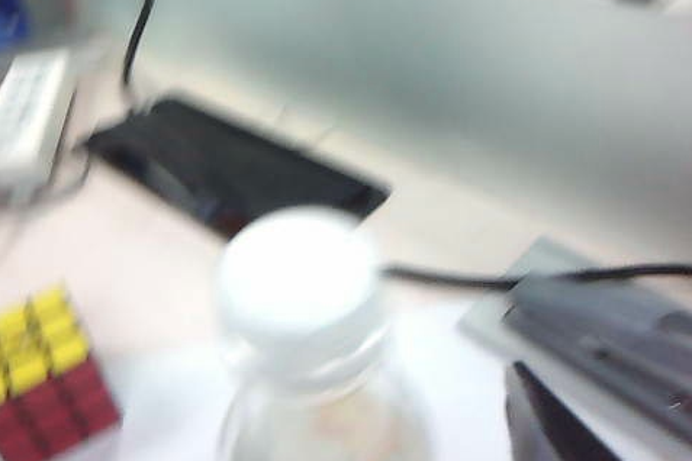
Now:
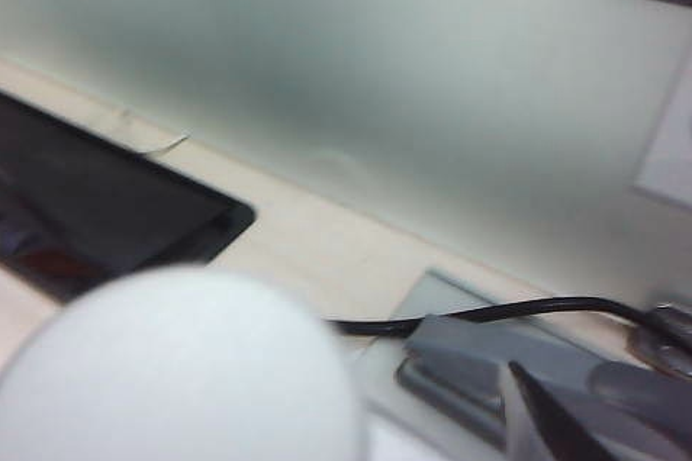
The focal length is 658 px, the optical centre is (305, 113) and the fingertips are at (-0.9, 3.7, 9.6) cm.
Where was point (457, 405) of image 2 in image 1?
[554, 341]
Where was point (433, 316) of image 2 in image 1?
[539, 275]
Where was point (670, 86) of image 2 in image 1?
out of view
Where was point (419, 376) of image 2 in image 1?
[524, 319]
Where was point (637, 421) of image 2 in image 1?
out of view
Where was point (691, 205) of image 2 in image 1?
out of view
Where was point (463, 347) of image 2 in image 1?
[558, 297]
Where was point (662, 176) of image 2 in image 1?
out of view
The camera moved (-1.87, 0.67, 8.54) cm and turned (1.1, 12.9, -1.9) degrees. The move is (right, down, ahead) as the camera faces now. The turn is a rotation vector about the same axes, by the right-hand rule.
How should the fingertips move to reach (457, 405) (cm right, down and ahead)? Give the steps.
Match in image 1: (554, 341)
Lens distortion: small
With the camera's turn undone = (554, 341) rotated by (-1.1, -12.9, 1.9) degrees = (389, 348)
Parallax in x = 389 - 457 = -68 px
Pixels from centre = 389 - 305 = 84 px
Depth = (focal length * move right - pixels from centre * move ahead) / parallax = (658 * (-1.87) - 84 * 8.54) / (-68) = (-1230.46 - 717.36) / (-68) = -1947.82 / (-68) = 28.6 cm
Right of the camera = (x - centre x) * depth / focal length = (457 - 305) * 28.6 / 658 = 6.6 cm
Down from the camera = (y - centre y) * depth / focal length = (405 - 113) * 28.6 / 658 = 12.7 cm
From the fingertips = (right, down, depth) - fingertips = (6.6, 12.7, 28.6) - (-0.9, 3.7, 9.6) = (7.5, 9.0, 19.0) cm
Between the fingers? no
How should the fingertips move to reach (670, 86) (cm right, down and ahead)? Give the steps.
Match in image 1: out of view, so can't triangulate
Depth by eye ~ 26.7 cm
Right of the camera = (x - centre x) * depth / focal length = (670 - 305) * 26.7 / 658 = 14.8 cm
Down from the camera = (y - centre y) * depth / focal length = (86 - 113) * 26.7 / 658 = -1.1 cm
From the fingertips = (right, down, depth) - fingertips = (14.8, -1.1, 26.7) - (-0.9, 3.7, 9.6) = (15.7, -4.8, 17.1) cm
Between the fingers? no
